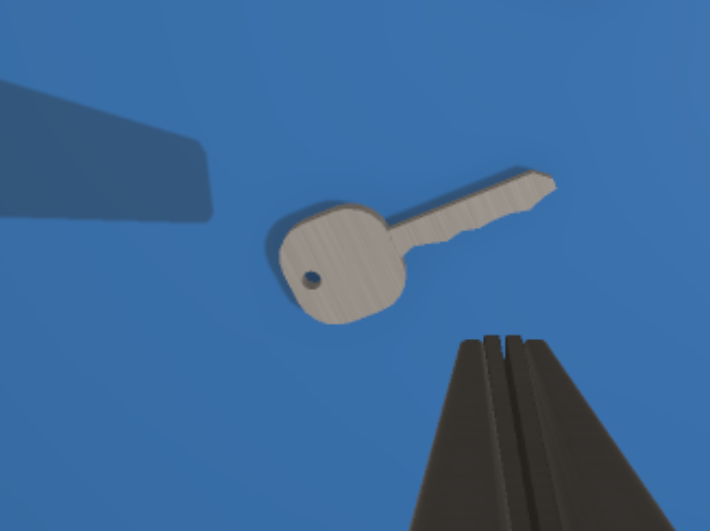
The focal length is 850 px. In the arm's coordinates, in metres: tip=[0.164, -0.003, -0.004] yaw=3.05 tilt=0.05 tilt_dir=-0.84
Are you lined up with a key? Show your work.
Key: at (377, 249)
Going straight down, the gripper lands at: (487, 236)
Gap right in the picture ≈ -0.021 m
Gap up in the picture ≈ -0.001 m
Picture right, in the arm's axes = (cos(yaw), sin(yaw)) = (cos(3.05), sin(3.05)) = (-0.996, 0.091)
Picture up, in the arm's axes = (-sin(yaw), cos(yaw)) = (-0.091, -0.996)
Move = gap right × picture right + gap up × picture up = -0.021 × (-0.996, 0.091) + (-0.001) × (-0.091, -0.996) = (0.021, -0.001) m
Goal = tip + move = (0.164, -0.003) + (0.021, -0.001) = (0.185, -0.004) m
Distance to move = √(0.021² + (-0.001)²) = 0.021 m
Lined up (within 0.02 m)? 0.021 ≥ 0.02, so no
